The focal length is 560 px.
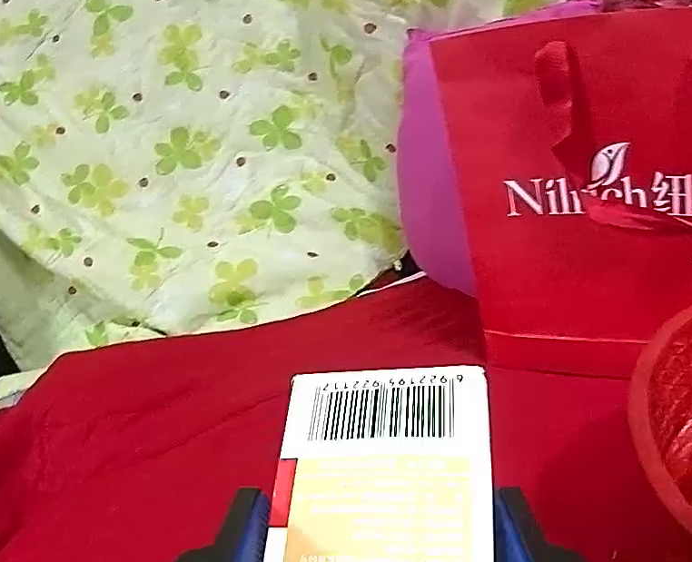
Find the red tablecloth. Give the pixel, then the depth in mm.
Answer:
[122,462], 652 mm

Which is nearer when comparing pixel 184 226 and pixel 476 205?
pixel 476 205

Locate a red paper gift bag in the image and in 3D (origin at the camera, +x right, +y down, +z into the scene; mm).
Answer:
(639,190), at (238, -81, 408)

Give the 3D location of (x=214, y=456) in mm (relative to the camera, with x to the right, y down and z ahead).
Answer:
(-150, 195, 595)

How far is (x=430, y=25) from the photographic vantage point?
78.8 cm

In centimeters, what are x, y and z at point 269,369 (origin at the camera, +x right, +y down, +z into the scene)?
(-10.4, 11.9, 74.1)

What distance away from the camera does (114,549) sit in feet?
1.63

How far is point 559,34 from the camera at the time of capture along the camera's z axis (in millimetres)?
389

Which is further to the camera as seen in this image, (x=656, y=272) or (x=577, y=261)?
(x=577, y=261)

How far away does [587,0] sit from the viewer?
470 mm

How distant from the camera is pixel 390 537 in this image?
0.325ft

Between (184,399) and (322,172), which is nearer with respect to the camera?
(184,399)

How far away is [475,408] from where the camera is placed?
0.377 feet

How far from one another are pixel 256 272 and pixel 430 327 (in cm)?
40.7

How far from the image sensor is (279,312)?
0.97 m

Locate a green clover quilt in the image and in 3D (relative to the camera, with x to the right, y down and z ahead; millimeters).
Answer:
(212, 81), at (-268, -408, 1054)

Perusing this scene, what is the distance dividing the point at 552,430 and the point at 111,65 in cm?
104.7

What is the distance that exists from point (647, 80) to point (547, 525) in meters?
0.35

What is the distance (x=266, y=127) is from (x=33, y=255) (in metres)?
0.52

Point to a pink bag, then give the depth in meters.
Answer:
(430, 190), 0.705 meters

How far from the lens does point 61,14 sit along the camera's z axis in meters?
0.98
